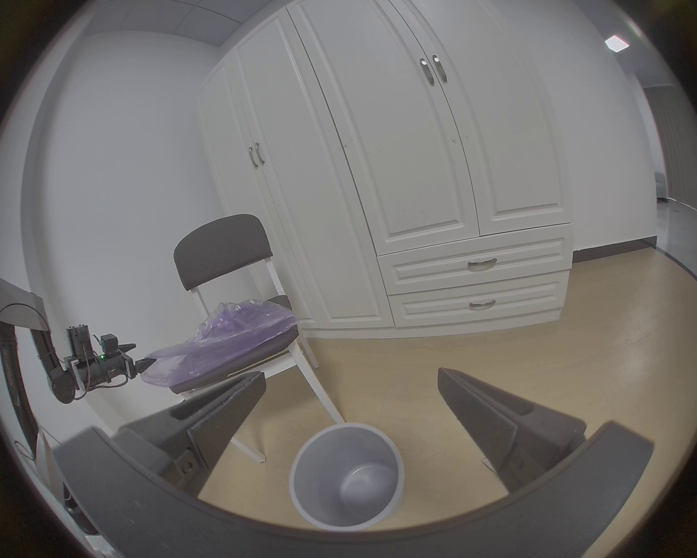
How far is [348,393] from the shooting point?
0.700m

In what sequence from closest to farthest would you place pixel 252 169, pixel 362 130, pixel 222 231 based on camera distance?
pixel 362 130 < pixel 222 231 < pixel 252 169

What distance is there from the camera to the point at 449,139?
48.1 cm

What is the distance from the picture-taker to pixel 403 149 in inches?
21.56

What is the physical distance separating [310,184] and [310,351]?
2.479 ft

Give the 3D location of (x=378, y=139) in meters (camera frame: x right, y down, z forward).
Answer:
(0.102, -0.488, 0.560)

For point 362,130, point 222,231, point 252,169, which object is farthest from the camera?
point 252,169

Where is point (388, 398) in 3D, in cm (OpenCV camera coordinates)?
(14.9, 44.3, 62.7)

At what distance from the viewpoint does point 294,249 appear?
88.9 cm

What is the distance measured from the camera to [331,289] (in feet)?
3.011

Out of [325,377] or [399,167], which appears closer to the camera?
[399,167]

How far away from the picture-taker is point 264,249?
68.4cm

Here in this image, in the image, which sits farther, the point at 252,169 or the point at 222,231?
the point at 252,169

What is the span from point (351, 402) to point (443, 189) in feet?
2.788

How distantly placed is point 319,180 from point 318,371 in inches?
34.32

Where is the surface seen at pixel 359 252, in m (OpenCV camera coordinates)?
(0.046, -0.113, 0.780)

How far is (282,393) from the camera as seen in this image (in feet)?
2.560

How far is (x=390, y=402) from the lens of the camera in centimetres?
60.6

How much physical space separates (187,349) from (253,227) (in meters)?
0.478

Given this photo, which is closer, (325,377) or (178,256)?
(178,256)

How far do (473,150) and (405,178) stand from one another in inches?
9.94

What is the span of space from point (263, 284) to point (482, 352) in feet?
3.900

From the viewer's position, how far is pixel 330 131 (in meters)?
0.593
